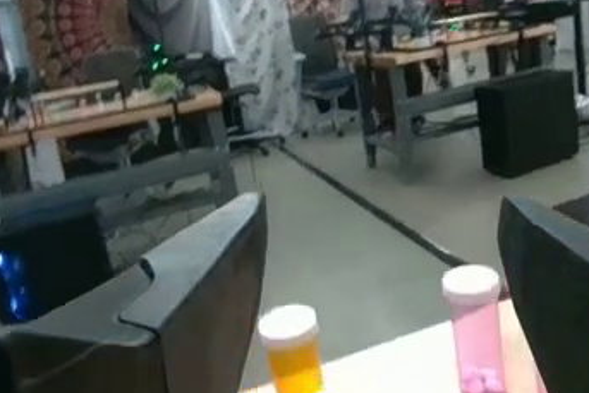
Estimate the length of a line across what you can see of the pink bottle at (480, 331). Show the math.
True size ≈ 2.1 cm
Endpoints: (454, 336), (500, 329)
Apparent size = √((500 - 454)² + (336 - 329)²) = 47 px
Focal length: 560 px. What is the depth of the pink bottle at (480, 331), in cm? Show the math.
Distance from the camera = focal length × true size / apparent size = 560 × 2.1 / 47 = 25.0 cm
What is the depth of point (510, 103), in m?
3.29
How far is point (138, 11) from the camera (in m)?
4.35
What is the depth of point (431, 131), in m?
3.66
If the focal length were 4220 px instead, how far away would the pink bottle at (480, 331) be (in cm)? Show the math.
Distance from the camera = focal length × true size / apparent size = 4220 × 2.1 / 47 = 188.6 cm
